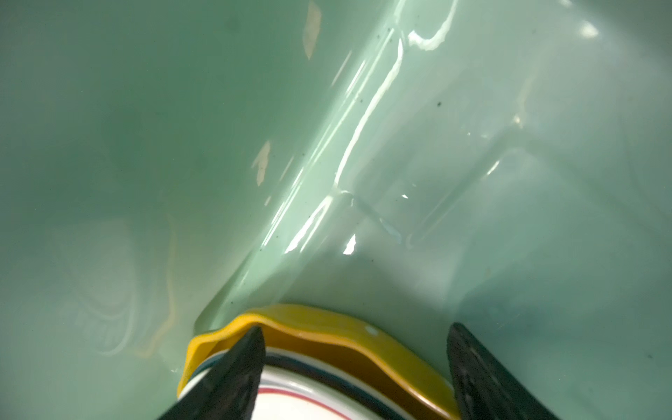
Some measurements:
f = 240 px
From the viewpoint of this photo, the spot at pixel [617, 222] is 76 millimetres away.
The distance from the camera to the spot at pixel [370, 206] is 101 millimetres.
The camera is separated from the spot at pixel [341, 259] by 112 millimetres.
Measured from the camera, the spot at pixel [523, 84] is 74 millimetres away.
From where the picture was taken, the spot at pixel [599, 403] is about 92 millimetres away.
